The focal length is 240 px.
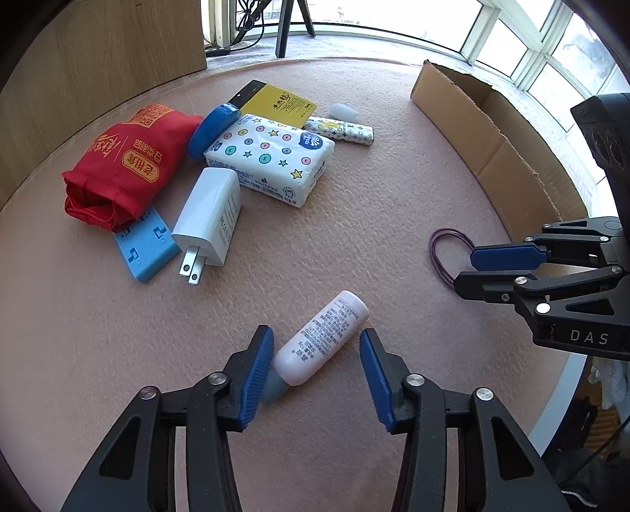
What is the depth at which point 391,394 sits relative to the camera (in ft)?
0.235

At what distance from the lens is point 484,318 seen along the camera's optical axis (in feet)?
0.482

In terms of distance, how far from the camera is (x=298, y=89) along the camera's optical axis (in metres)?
0.221

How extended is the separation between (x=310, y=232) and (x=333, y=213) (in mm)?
22

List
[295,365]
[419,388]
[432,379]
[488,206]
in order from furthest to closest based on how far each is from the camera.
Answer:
[488,206] > [432,379] > [295,365] > [419,388]

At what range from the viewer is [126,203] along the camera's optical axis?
0.114 meters

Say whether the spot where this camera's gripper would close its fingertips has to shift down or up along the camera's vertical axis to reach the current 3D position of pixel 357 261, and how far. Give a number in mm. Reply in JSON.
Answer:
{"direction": "up", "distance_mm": 39}

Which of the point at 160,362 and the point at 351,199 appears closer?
the point at 160,362

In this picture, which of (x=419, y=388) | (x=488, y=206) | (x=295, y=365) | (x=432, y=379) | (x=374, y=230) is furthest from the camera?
(x=488, y=206)

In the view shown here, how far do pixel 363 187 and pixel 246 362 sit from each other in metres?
0.144

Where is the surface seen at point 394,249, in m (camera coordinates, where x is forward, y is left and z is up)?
(0.157, -0.053, 0.013)

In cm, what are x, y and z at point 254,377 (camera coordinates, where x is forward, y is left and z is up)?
(8.5, 2.4, -4.2)

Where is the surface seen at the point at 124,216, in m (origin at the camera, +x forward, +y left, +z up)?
(0.118, 0.125, 0.034)

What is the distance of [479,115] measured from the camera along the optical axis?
0.533 feet

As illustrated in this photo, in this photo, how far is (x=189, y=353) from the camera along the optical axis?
0.382ft

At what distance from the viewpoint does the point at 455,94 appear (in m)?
0.177

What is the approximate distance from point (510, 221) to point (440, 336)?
145 millimetres

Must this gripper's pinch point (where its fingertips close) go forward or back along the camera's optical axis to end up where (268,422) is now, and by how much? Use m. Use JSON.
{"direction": "back", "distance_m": 0.022}

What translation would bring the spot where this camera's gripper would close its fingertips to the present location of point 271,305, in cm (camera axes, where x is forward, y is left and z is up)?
(0.3, 2.5, 1.4)

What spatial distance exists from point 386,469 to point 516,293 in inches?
4.91

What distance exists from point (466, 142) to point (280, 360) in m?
0.266

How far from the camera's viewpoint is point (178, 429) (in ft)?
0.323

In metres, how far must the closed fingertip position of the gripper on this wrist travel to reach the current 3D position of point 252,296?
0.040

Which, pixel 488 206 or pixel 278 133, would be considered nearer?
pixel 278 133

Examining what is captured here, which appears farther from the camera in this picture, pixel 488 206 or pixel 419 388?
pixel 488 206

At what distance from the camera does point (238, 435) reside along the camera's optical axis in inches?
4.06

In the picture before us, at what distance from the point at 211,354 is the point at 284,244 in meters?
0.078
